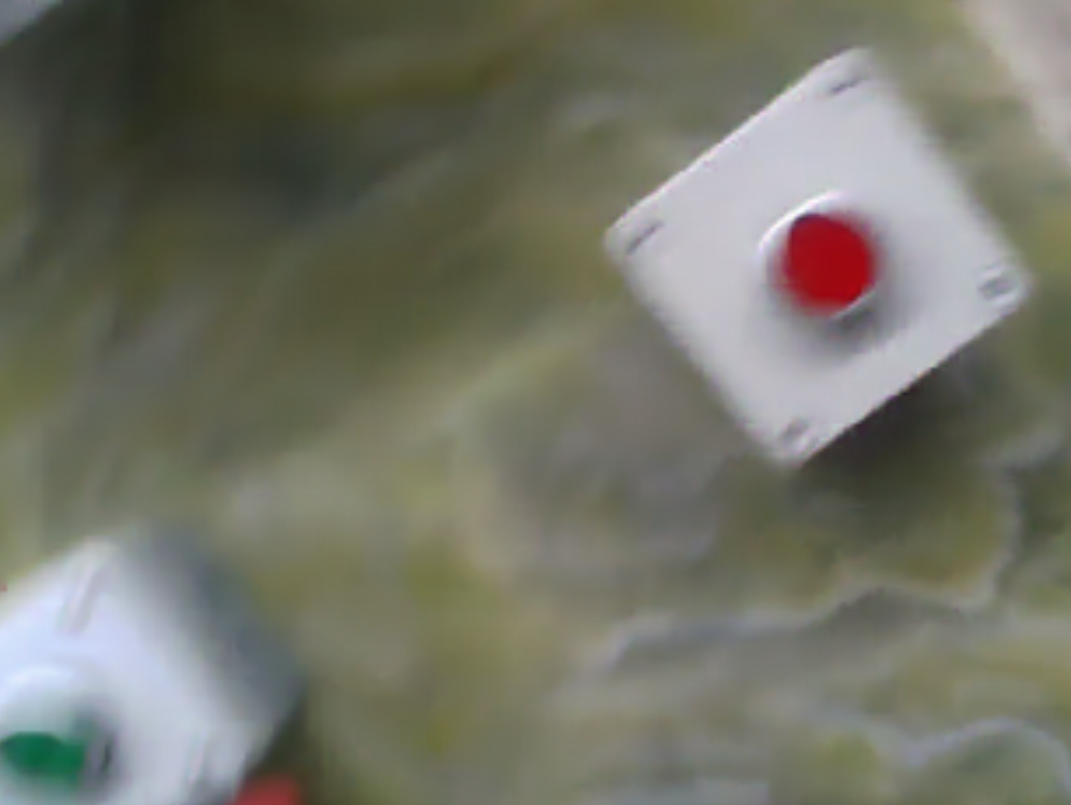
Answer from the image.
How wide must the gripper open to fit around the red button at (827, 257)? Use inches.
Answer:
0.9
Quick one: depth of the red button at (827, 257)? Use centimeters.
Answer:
36.2
